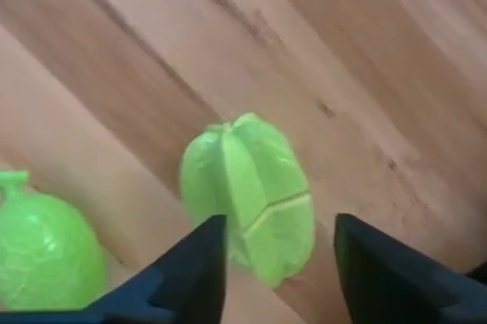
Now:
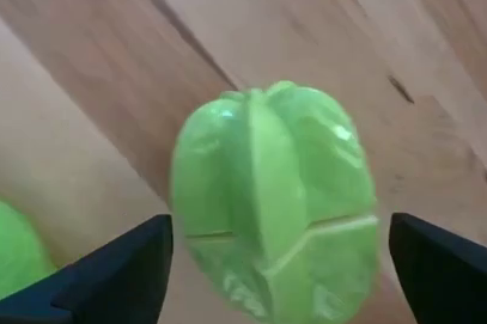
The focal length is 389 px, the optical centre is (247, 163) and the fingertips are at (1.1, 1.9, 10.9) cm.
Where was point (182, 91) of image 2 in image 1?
[180, 119]
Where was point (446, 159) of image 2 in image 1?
[360, 153]
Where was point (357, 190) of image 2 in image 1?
[296, 181]
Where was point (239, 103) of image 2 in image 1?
[217, 134]
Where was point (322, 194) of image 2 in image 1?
[273, 185]
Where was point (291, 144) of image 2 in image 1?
[250, 158]
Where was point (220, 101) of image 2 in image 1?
[206, 133]
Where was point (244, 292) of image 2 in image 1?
[235, 251]
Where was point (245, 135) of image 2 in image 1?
[220, 156]
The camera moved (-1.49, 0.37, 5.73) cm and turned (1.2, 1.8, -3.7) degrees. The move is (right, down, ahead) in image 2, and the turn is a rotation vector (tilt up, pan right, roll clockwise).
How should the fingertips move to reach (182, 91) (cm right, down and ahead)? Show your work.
Match in image 1: (180, 119)
Lens distortion: small
Corrected for the turn = (180, 119) rotated by (-1.2, -1.8, 3.7) degrees = (170, 122)
Disparity in y = 122 - 91 = 31 px
Pixels from centre = 122 - 163 = -41 px
Depth = (focal length × move down - pixels from centre × move ahead) / disparity = (389 × 0.37 - (-41) × 5.73) / 31 = (143.93 - (-234.93)) / 31 = 378.86 / 31 = 12.2 cm
Right of the camera = (x - centre x) × depth / focal length = (182 - 247) × 12.2 / 389 = -2.0 cm
Down from the camera = (y - centre y) × depth / focal length = (91 - 163) × 12.2 / 389 = -2.3 cm
Offset = (right, down, depth) - fingertips = (-2.0, -2.3, 12.2) - (1.1, 1.9, 10.9) = (-3.1, -4.2, 1.3) cm
If I closed now, would that point be between the fingertips? no
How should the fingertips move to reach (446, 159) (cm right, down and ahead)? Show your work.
Match in image 1: (360, 153)
Lens distortion: small
Corrected for the turn = (360, 153) rotated by (-1.2, -1.8, 3.7) degrees = (347, 168)
Disparity in x = 347 - 446 = -99 px
Pixels from centre = 347 - 247 = 100 px
Depth = (focal length × move right - pixels from centre × move ahead) / disparity = (389 × (-1.49) - 100 × 5.73) / (-99) = (-579.61 - 573) / (-99) = -1152.61 / (-99) = 11.6 cm
Right of the camera = (x - centre x) × depth / focal length = (446 - 247) × 11.6 / 389 = 5.9 cm
Down from the camera = (y - centre y) × depth / focal length = (159 - 163) × 11.6 / 389 = -0.1 cm
Offset = (right, down, depth) - fingertips = (5.9, -0.1, 11.6) - (1.1, 1.9, 10.9) = (4.8, -2.0, 0.7) cm
If I closed now, would that point be between the fingertips? maybe
